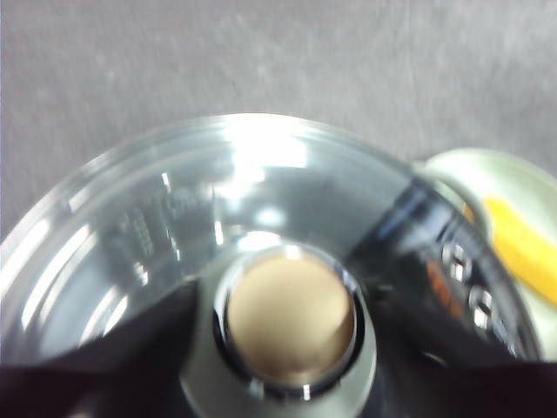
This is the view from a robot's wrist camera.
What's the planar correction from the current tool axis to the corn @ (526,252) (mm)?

right 203 mm, down 79 mm

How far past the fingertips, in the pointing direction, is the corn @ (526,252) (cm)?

approximately 18.5 cm

